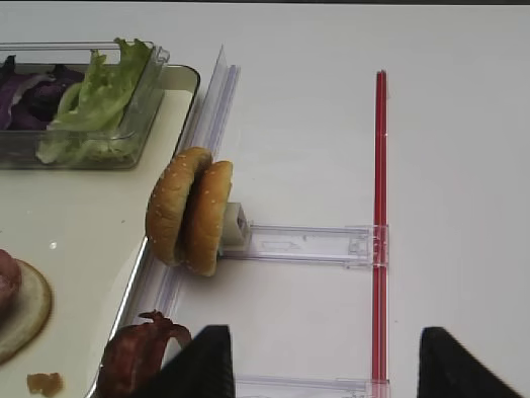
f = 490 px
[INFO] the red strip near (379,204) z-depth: 43.2 centimetres
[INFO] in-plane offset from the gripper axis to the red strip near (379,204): right 4.9 centimetres, down 6.6 centimetres
